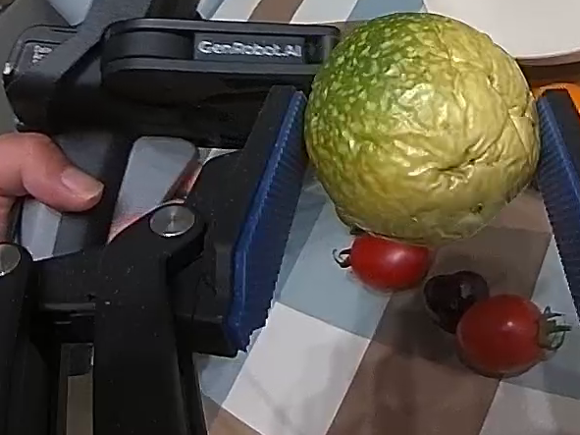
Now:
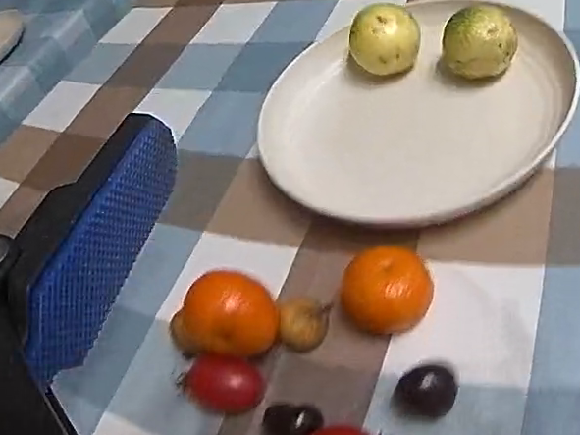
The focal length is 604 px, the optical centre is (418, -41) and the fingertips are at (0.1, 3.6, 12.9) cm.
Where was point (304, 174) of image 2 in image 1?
[470, 21]
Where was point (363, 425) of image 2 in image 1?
[532, 294]
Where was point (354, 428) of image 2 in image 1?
[521, 298]
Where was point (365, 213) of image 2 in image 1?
[536, 51]
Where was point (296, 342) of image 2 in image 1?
[466, 204]
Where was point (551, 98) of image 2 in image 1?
out of view
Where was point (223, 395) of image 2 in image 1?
[387, 272]
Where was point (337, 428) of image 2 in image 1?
[501, 299]
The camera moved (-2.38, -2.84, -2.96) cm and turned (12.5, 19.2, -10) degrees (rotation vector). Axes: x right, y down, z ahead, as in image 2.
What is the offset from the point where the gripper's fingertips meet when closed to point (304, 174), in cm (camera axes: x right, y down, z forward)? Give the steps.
Same point in image 1: (470, 21)
Lens distortion: too large to triangulate
Depth ≈ 35.4 cm
Right of the camera ≈ -7.1 cm
Down from the camera ≈ 13.4 cm
From the fingertips = (right, down, depth) − fingertips = (-7.1, 13.4, 35.4) − (0.1, 3.6, 12.9) = (-7.2, 9.8, 22.5) cm
Would closing now pinch that exact spot? no
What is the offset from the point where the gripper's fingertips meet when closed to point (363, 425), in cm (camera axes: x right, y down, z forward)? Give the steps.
Same point in image 1: (532, 294)
Lens distortion: too large to triangulate
Depth ≈ 20.8 cm
Right of the camera ≈ -2.5 cm
Down from the camera ≈ 20.7 cm
From the fingertips = (right, down, depth) − fingertips = (-2.5, 20.7, 20.8) − (0.1, 3.6, 12.9) = (-2.6, 17.1, 7.9) cm
Would closing now pinch that exact spot? no
